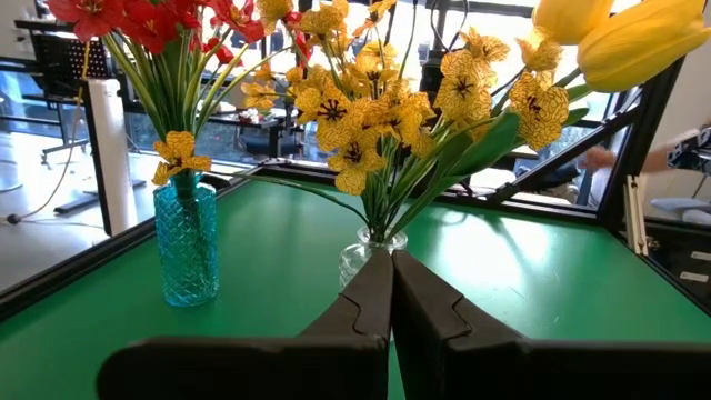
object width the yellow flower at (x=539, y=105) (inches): 1.0
